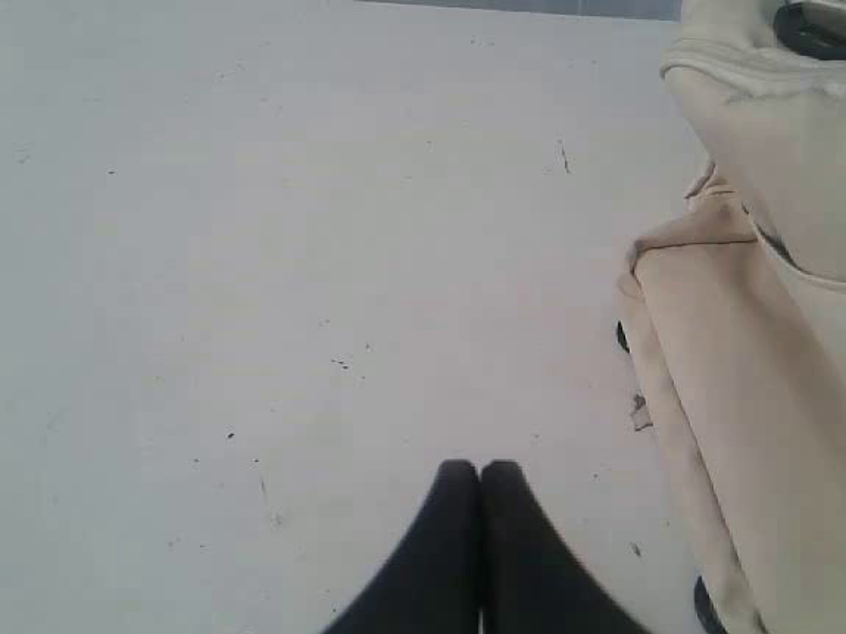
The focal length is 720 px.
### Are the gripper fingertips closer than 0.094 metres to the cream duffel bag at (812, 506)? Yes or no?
No

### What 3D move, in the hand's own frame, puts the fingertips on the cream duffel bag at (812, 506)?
0.111 metres right, then 0.069 metres down, then 0.101 metres forward

